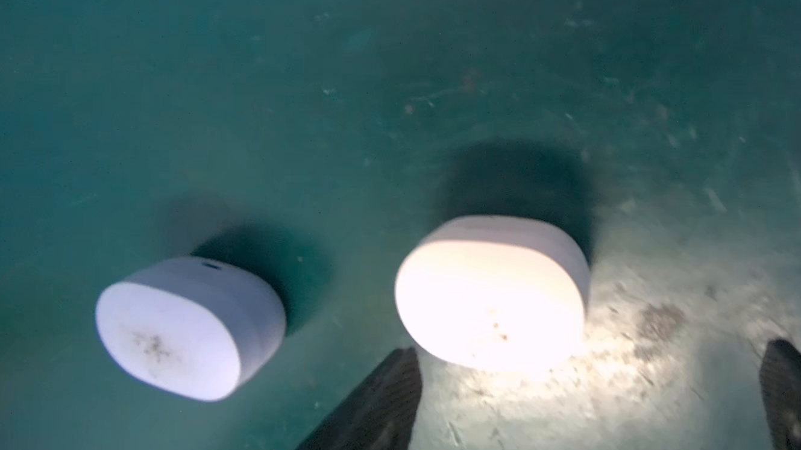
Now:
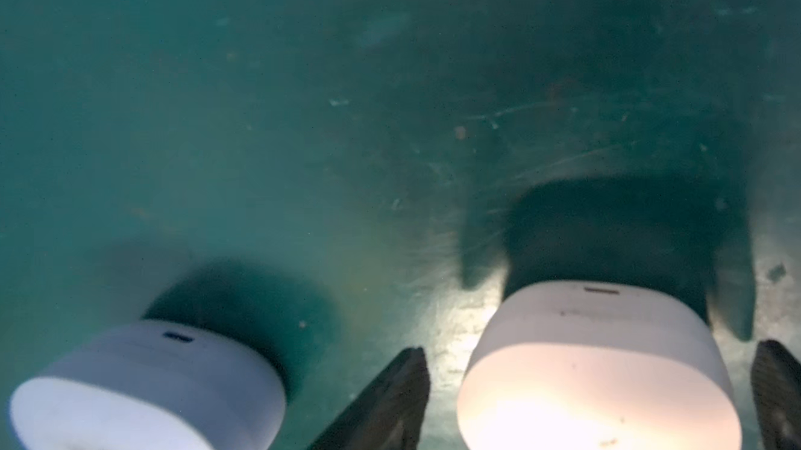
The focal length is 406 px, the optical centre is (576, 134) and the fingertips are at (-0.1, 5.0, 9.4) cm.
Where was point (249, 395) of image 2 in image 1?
[259, 306]
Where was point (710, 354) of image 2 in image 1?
[572, 257]
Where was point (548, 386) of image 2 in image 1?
[453, 269]
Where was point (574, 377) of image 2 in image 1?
[470, 264]
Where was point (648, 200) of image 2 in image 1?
[536, 155]
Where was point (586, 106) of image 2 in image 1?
[490, 89]
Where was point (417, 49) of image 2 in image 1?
[379, 52]
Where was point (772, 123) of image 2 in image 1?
[612, 97]
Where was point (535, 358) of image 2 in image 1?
[444, 252]
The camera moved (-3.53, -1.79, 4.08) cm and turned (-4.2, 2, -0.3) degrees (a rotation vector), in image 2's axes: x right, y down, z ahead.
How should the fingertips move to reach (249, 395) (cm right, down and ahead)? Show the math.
Match in image 1: (259, 306)
Lens distortion: small
Corrected for the turn = (259, 306) rotated by (4.2, -2, 0.3) degrees = (244, 274)
Disparity in y = 274 - 395 = -121 px
Pixels from centre = 274 - 134 = 140 px
Depth = (focal length * move down - pixels from centre * move ahead) / disparity = (406 * (-1.79) - 140 * 4.08) / (-121) = (-726.74 - 571.2) / (-121) = -1297.94 / (-121) = 10.7 cm
Right of the camera: about -8.6 cm
Down from the camera: about 6.5 cm
From the fingertips = (right, down, depth) - fingertips = (-8.6, 6.5, 10.7) - (-0.1, 5.0, 9.4) = (-8.5, 1.5, 1.3) cm
Would closing now pinch that exact spot? no
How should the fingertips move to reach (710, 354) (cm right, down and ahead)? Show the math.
Match in image 1: (572, 257)
Lens distortion: small
Corrected for the turn = (572, 257) rotated by (4.2, -2, 0.3) degrees = (557, 225)
Disparity in x = 557 - 710 = -153 px
Pixels from centre = 557 - 576 = -19 px
Depth = (focal length * move right - pixels from centre * move ahead) / disparity = (406 * (-3.53) - (-19) * 4.08) / (-153) = (-1433.18 - (-77.52)) / (-153) = -1355.66 / (-153) = 8.9 cm
Right of the camera: about 2.9 cm
Down from the camera: about 4.5 cm
From the fingertips = (right, down, depth) - fingertips = (2.9, 4.5, 8.9) - (-0.1, 5.0, 9.4) = (3.0, -0.5, -0.5) cm
Would closing now pinch that exact spot? maybe
